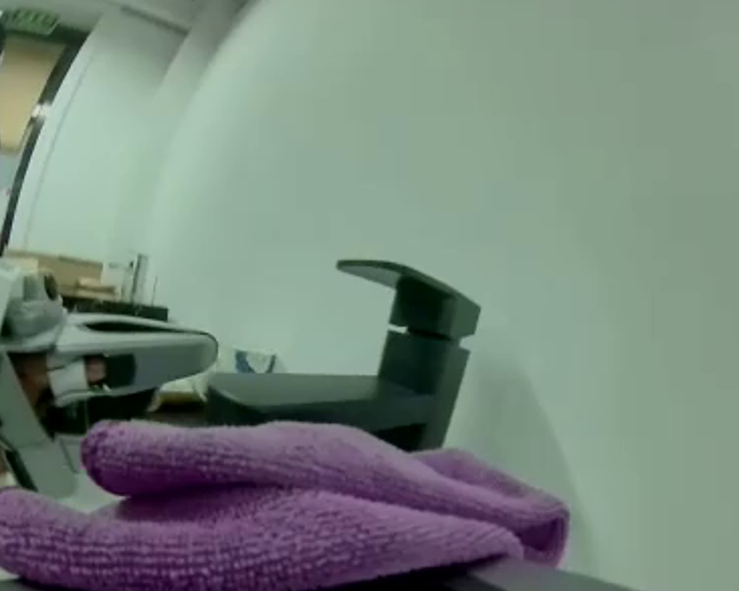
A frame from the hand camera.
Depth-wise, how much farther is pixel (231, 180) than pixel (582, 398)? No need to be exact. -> approximately 49 cm
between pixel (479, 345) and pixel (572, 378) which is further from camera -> pixel (479, 345)
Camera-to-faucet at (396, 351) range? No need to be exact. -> approximately 17 cm
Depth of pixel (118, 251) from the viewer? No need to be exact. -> approximately 138 cm
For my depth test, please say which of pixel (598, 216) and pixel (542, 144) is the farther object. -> pixel (542, 144)
